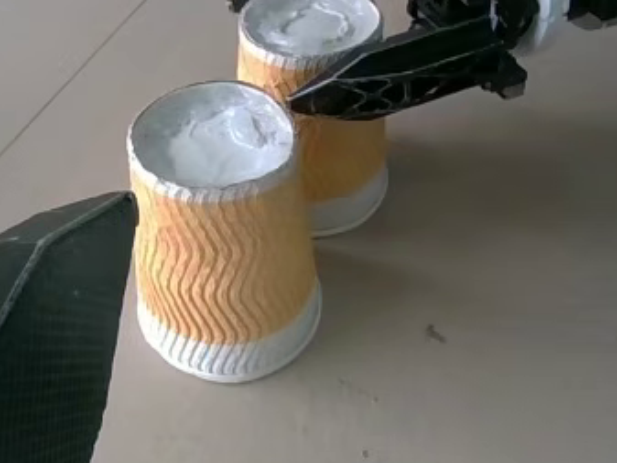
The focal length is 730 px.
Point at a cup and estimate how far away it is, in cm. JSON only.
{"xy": [226, 279], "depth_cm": 22.4}
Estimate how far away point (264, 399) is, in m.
0.248
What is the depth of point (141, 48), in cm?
39.4
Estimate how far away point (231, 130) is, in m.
0.221
